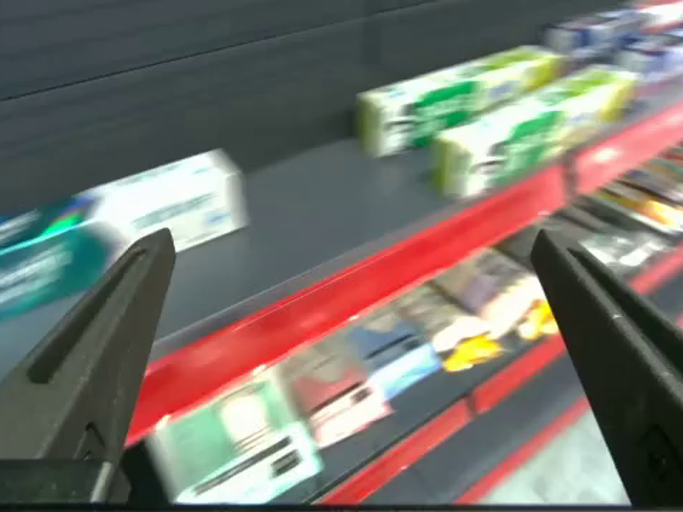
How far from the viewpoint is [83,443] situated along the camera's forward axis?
0.08m

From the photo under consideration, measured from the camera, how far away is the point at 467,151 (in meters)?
0.35

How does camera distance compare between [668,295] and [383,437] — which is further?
[668,295]

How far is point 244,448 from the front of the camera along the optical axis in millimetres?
582

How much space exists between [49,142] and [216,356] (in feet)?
1.01

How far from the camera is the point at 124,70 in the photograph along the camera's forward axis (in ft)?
1.50

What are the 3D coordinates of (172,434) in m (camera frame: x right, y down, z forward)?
(-0.207, 0.219, 0.560)

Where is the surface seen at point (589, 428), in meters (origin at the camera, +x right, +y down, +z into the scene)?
(0.624, 0.437, 1.198)

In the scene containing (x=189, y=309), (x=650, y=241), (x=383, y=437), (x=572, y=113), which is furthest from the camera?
(x=650, y=241)

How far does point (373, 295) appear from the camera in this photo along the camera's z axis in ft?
1.17

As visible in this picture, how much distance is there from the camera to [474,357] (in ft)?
2.51

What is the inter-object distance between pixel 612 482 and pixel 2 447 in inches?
53.01

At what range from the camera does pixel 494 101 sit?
0.47 metres

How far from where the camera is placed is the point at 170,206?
0.33 m

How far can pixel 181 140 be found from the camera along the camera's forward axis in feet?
1.59

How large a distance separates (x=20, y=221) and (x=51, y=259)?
34mm

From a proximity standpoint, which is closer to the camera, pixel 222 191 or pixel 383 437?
pixel 222 191

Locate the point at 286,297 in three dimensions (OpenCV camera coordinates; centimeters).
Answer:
(-3.8, 3.0, 32.4)

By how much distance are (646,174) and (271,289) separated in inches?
44.40

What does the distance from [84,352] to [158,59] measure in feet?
1.53

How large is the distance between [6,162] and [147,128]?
13.6 cm

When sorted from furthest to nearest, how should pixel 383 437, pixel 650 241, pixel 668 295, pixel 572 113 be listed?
pixel 668 295 → pixel 650 241 → pixel 383 437 → pixel 572 113

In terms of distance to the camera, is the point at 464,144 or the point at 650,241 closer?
the point at 464,144
